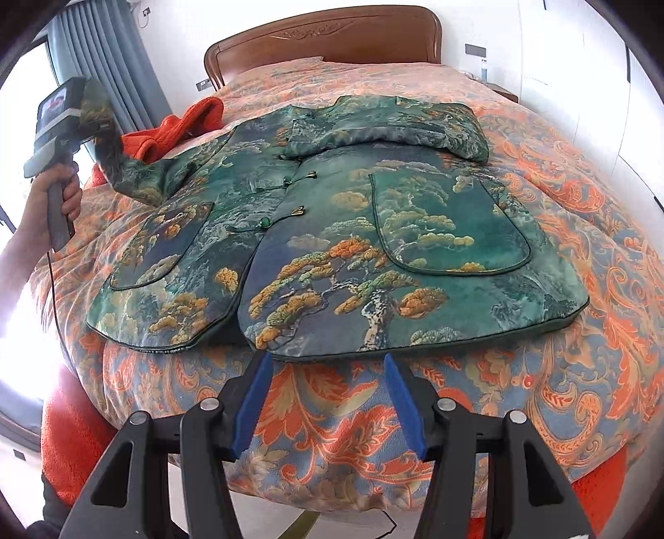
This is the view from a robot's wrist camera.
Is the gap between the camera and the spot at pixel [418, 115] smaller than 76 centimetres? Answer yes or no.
Yes.

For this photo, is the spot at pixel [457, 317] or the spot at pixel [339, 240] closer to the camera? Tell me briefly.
Should be the spot at pixel [457, 317].

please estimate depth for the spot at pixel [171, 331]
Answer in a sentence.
I'd estimate 17 centimetres.

